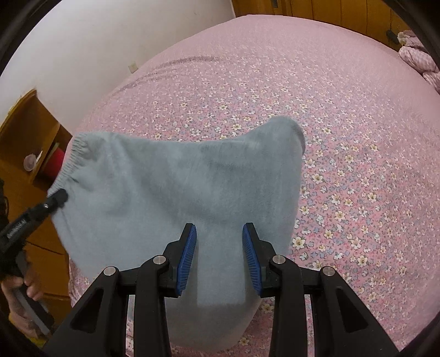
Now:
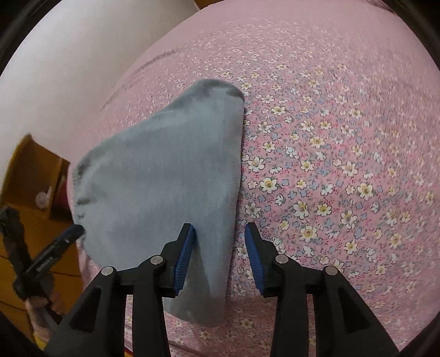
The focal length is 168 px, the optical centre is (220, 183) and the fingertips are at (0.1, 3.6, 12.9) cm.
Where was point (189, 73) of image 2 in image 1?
[234, 96]
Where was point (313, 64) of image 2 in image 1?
[353, 137]
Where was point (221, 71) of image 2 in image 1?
[270, 111]
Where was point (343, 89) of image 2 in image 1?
[370, 171]
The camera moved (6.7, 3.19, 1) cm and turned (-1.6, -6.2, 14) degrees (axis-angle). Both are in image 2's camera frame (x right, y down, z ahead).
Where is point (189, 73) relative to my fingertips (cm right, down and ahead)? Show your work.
In image 1: (234, 96)
Lens distortion: too large to triangulate
Estimated depth ≈ 24.5 cm
Right of the camera ≈ -5.5 cm
Down from the camera ≈ -19.4 cm
Offset = (right, down, depth) - fingertips = (-5.5, -19.4, 24.5) - (0.1, 3.6, 12.9) = (-5.6, -23.0, 11.6) cm
Between the fingers? no
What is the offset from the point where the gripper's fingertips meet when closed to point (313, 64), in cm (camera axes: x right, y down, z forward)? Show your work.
In image 1: (353, 137)
Lens distortion: too large to triangulate
Estimated depth ≈ 13.6 cm
Right of the camera ≈ 10.8 cm
Down from the camera ≈ -13.8 cm
Offset = (right, down, depth) - fingertips = (10.8, -13.8, 13.6) - (0.1, 3.6, 12.9) = (10.7, -17.4, 0.7) cm
Between the fingers? no
